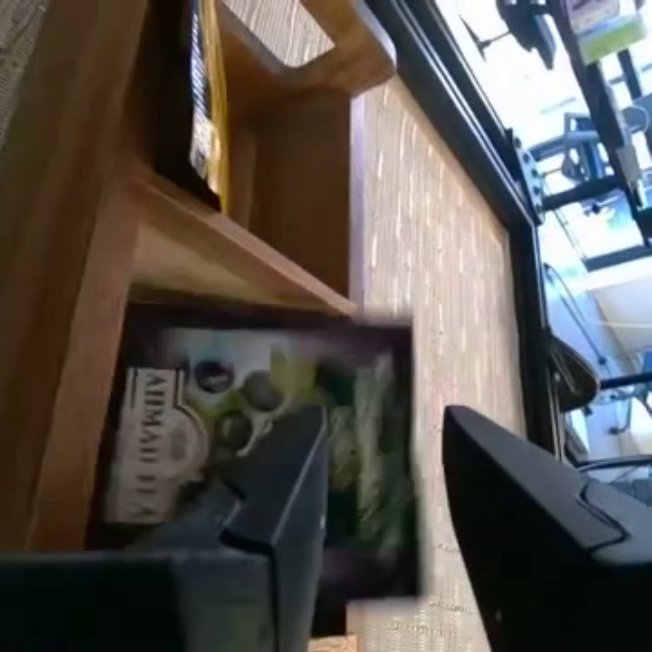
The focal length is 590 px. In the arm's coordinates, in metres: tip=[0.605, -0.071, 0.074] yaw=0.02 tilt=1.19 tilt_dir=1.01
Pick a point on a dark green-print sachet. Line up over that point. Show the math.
Dark green-print sachet: pixel (368, 430)
Going straight down, the gripper lands at: (142, 490)
Error right in the image ≈ 0.018 m
Error up in the image ≈ 0.010 m
Image right, in the arm's axes = (cos(yaw), sin(yaw)) = (cos(0.02), sin(0.02)) = (1.000, 0.020)
Image up, in the arm's axes = (-sin(yaw), cos(yaw)) = (-0.020, 1.000)
Move = error right * image right + error up * image up = 0.018 * (1.000, 0.020) + 0.010 * (-0.020, 1.000) = (0.018, 0.010) m
Goal = tip + move = (0.605, -0.071) + (0.018, 0.010) = (0.623, -0.061) m
Distance to move = sqrt(0.018^2 + 0.010^2) = 0.021 m
Lined up already (within 0.02 m)? 0.021 >= 0.02, so no
